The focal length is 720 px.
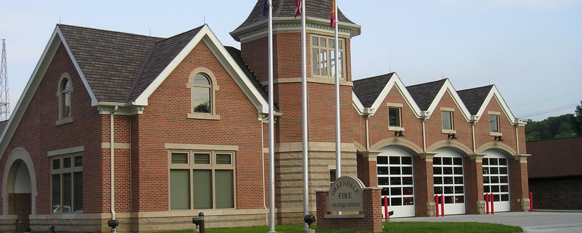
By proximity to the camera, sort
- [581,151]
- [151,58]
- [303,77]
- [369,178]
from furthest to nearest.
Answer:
[581,151] → [369,178] → [151,58] → [303,77]

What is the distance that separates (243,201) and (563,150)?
93.3 ft

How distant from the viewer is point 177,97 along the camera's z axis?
86.0 feet

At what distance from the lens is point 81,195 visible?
26266 millimetres

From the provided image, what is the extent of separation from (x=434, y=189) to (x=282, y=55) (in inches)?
572

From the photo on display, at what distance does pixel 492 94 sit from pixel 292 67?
1768cm

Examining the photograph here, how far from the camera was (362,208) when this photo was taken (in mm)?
21922

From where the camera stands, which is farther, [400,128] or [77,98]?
[400,128]

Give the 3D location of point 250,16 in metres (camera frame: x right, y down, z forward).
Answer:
(-1.78, -4.39, 31.56)

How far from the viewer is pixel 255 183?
91.7 ft

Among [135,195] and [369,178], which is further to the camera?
[369,178]

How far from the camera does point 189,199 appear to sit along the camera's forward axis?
86.1ft

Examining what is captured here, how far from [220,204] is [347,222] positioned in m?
6.40

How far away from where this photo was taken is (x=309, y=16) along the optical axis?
2925 cm

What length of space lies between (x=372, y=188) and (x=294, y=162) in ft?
24.4

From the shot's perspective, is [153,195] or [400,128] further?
[400,128]

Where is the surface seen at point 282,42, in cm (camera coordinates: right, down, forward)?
(-35, -303, 2938)

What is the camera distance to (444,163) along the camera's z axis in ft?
132

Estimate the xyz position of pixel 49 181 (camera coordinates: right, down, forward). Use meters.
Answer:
(-9.42, 2.52, 28.00)

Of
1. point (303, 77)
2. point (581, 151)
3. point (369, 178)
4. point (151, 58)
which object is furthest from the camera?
point (581, 151)

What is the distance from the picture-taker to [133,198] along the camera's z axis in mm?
25219

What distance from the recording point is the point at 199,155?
26.7 m

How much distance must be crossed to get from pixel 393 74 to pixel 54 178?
1791 centimetres
